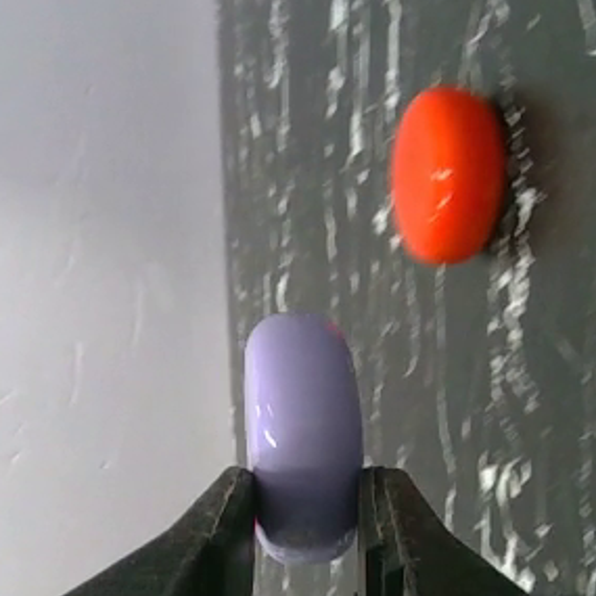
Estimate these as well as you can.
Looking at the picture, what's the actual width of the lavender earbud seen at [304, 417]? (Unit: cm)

Maybe 2.0 centimeters.

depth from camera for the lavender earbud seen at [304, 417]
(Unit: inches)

I'd estimate 5.6 inches.

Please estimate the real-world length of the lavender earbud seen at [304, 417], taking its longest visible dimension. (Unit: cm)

That's around 4.5 centimeters.

